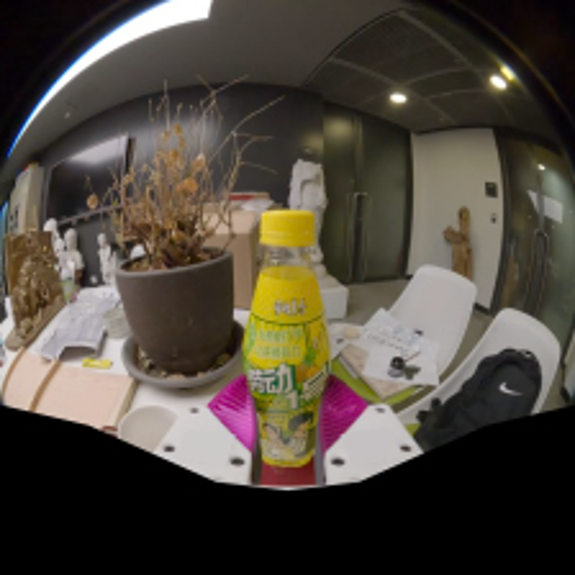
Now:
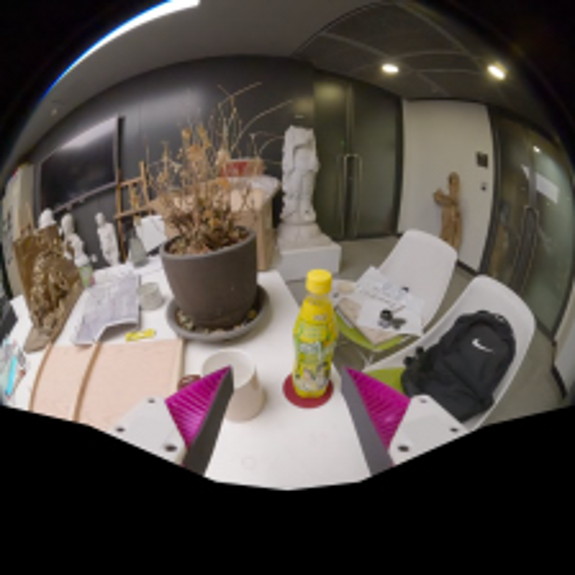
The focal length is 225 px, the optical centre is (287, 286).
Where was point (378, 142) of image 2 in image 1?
[387, 180]
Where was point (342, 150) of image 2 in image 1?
[352, 188]
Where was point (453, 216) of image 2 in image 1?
[463, 253]
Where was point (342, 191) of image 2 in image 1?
[351, 232]
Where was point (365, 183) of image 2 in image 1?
[374, 223]
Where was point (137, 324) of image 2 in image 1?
[96, 351]
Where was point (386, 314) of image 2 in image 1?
[397, 362]
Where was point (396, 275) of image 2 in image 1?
[408, 318]
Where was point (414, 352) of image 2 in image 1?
[429, 405]
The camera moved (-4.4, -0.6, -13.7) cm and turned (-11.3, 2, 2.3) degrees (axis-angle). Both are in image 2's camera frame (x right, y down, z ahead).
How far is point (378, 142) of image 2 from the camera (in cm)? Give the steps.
Match in image 1: (387, 180)
Lens distortion: too large to triangulate
Depth by eye: about 270.5 cm
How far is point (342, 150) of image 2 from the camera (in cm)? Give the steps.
Match in image 1: (352, 188)
Lens distortion: too large to triangulate
Depth by eye: about 265.0 cm
